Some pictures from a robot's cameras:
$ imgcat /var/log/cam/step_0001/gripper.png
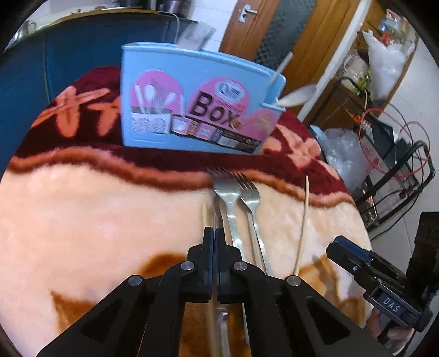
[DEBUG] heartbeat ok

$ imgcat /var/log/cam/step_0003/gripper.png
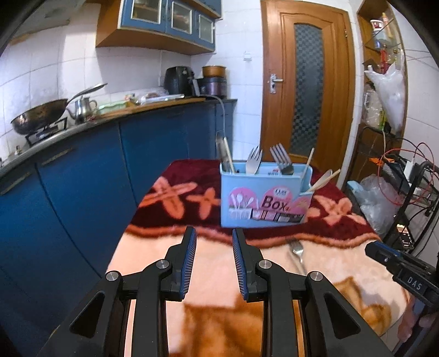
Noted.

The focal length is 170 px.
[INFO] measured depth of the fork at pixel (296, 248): 26.2 centimetres
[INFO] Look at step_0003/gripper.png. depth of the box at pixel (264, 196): 29.5 centimetres
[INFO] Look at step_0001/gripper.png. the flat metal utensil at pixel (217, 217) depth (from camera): 15.3 centimetres
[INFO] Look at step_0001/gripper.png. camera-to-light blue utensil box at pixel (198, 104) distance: 15.2 centimetres
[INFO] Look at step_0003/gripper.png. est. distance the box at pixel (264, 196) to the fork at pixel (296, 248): 11.2 centimetres
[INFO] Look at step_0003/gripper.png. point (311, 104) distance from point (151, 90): 137.2 centimetres
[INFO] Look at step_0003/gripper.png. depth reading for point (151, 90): 118.5 centimetres
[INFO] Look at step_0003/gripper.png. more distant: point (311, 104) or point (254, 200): Point (311, 104)
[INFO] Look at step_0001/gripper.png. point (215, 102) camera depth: 15.3 centimetres
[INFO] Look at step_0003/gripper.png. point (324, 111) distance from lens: 114.3 centimetres
